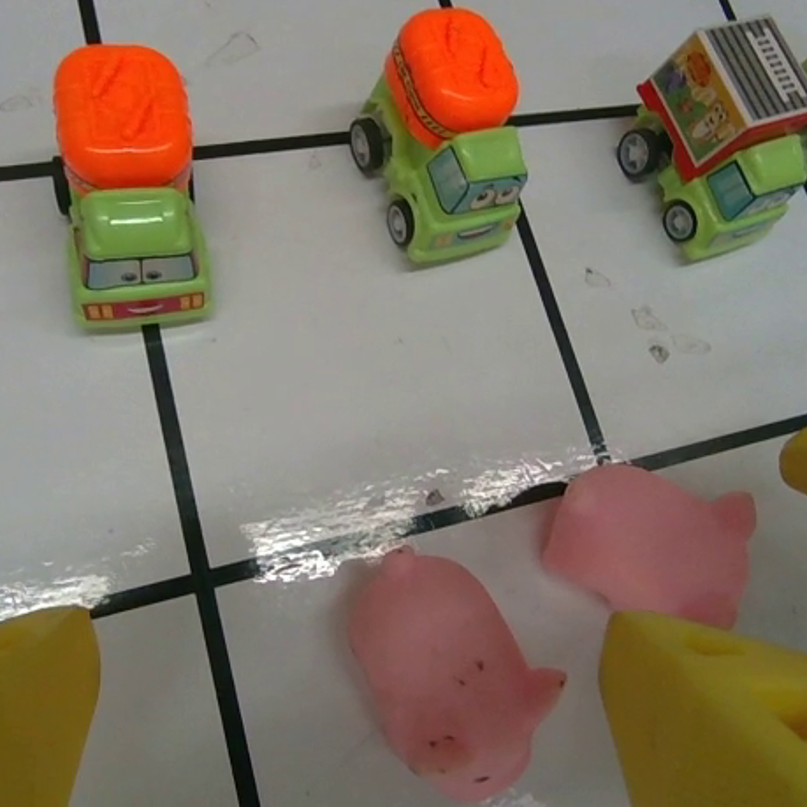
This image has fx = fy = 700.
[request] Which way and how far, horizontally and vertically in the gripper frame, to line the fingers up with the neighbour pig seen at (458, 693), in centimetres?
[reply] right by 2.0 centimetres / down by 3.2 centimetres
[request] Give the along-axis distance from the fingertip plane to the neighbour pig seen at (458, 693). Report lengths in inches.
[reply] about 0.7 inches
